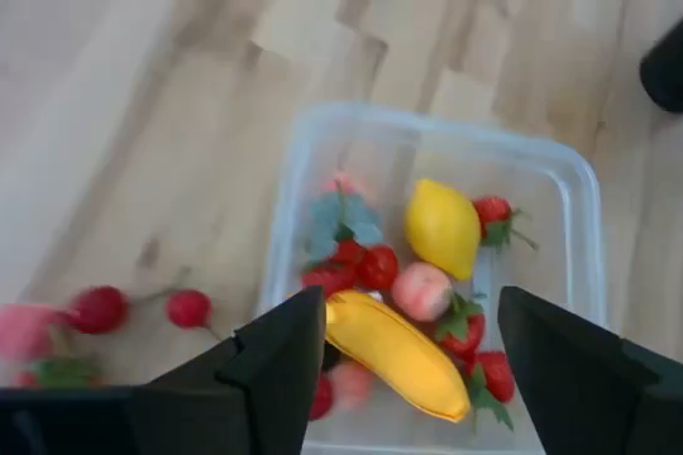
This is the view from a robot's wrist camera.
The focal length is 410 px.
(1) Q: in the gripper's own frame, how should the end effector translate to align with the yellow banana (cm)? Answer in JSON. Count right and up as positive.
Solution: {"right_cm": -0.2, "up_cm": -7.8}
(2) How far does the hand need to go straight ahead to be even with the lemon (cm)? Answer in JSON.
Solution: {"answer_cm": 12.5}
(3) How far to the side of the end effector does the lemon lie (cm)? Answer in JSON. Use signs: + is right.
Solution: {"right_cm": 2.7}
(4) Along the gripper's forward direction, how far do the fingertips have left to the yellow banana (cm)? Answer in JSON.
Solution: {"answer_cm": 8.4}
